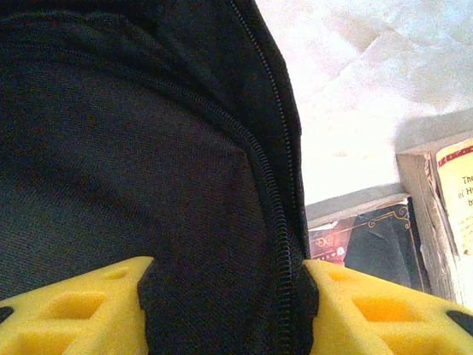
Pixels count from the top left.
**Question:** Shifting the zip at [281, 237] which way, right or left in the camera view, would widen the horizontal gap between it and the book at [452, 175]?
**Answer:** Left.

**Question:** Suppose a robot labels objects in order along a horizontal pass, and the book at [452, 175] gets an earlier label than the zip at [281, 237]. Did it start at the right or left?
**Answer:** Right.

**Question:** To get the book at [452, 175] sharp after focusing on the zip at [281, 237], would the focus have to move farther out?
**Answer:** Yes.

